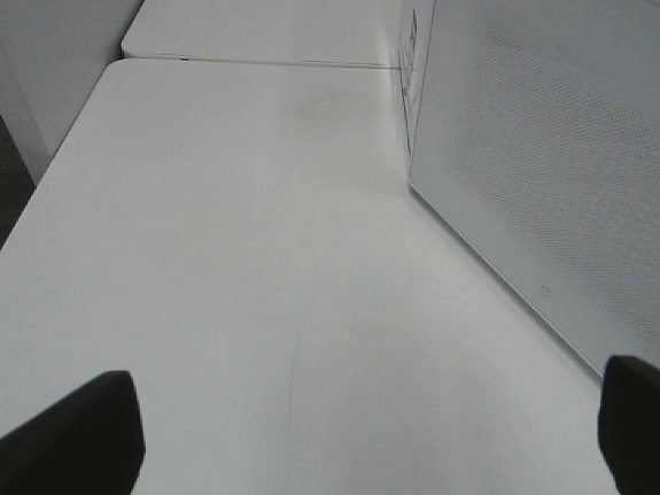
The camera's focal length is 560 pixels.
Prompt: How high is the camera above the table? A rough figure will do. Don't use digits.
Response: fourteen inches

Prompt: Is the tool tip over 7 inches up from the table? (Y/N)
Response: Y

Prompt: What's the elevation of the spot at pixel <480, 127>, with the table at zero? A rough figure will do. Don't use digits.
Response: five inches

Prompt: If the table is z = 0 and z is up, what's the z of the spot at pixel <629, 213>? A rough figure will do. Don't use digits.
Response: five inches

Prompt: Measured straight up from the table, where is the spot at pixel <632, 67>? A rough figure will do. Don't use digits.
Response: eight inches

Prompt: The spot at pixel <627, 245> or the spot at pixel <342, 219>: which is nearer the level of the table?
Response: the spot at pixel <342, 219>

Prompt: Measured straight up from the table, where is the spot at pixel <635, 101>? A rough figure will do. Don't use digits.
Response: eight inches

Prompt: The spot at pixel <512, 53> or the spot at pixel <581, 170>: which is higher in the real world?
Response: the spot at pixel <512, 53>

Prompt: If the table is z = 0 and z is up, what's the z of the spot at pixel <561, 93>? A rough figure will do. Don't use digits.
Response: seven inches

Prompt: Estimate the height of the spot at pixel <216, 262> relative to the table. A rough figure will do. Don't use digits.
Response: zero inches

